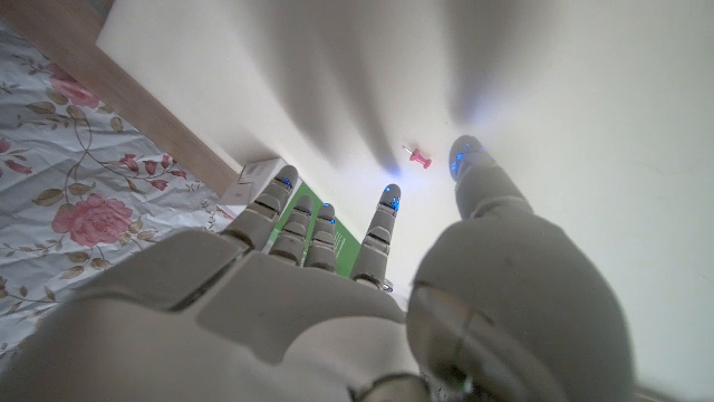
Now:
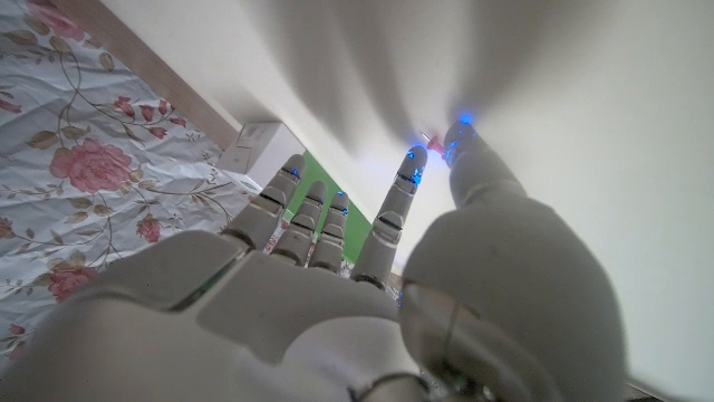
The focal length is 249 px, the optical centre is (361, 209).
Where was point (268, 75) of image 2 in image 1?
[268, 115]
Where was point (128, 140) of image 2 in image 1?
[131, 193]
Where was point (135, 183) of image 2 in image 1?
[134, 234]
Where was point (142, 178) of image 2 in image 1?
[141, 229]
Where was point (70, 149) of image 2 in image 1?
[74, 204]
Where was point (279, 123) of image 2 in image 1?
[278, 158]
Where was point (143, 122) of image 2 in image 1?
[146, 176]
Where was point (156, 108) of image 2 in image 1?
[159, 163]
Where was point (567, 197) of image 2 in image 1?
[535, 188]
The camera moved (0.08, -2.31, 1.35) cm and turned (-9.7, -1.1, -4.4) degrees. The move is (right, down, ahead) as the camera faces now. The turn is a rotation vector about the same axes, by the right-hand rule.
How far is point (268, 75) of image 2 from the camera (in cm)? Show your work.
In image 1: (268, 115)
Lens distortion: small, but non-square pixels can throw off triangulation
Depth by eye: about 18.2 cm
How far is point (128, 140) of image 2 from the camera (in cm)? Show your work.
In image 1: (131, 193)
Lens distortion: small
Without the rotation = (131, 193) rotated by (9.7, 1.1, 4.4) degrees = (136, 133)
Disparity in x = 136 - 128 = 8 px, too small to triangulate
Depth by eye: about 41.1 cm
